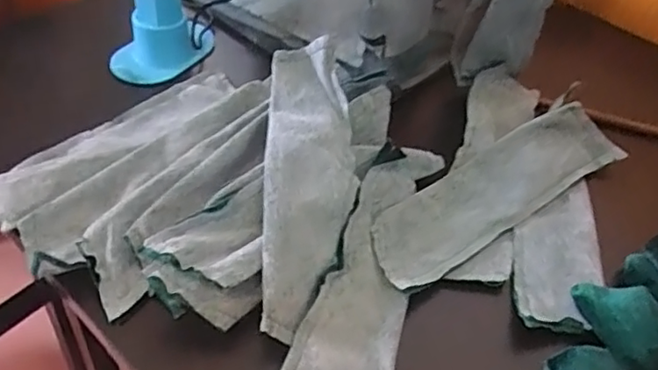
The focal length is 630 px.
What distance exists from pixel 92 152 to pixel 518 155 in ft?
0.880

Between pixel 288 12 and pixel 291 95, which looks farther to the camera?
pixel 288 12

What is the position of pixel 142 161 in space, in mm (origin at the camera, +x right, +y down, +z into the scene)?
(-112, -14, 382)

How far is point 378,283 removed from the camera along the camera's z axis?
34.3 cm

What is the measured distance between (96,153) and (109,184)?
3.5 cm

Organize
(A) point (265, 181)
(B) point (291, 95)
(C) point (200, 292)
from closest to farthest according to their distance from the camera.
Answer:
(C) point (200, 292), (A) point (265, 181), (B) point (291, 95)

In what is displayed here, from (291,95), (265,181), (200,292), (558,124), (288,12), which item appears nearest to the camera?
(200,292)

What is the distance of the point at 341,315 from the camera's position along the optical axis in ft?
1.058

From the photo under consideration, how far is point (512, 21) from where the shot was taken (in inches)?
16.81

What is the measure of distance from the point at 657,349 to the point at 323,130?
20.7cm

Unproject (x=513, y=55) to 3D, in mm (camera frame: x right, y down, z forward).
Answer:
(132, -93, 454)

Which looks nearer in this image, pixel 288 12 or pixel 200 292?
pixel 200 292

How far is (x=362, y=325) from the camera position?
0.324 m

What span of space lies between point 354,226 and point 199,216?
85 mm

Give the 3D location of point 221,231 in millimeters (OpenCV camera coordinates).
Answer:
(-55, 24, 325)

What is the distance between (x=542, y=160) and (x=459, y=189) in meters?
0.063

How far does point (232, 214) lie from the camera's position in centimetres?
33.2

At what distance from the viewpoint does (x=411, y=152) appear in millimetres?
396

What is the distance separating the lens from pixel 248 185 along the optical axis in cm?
34.1

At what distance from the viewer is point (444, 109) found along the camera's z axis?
0.503 metres

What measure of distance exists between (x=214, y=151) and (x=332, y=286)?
111 millimetres

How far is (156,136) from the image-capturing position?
1.323 feet

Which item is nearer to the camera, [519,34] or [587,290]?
[587,290]
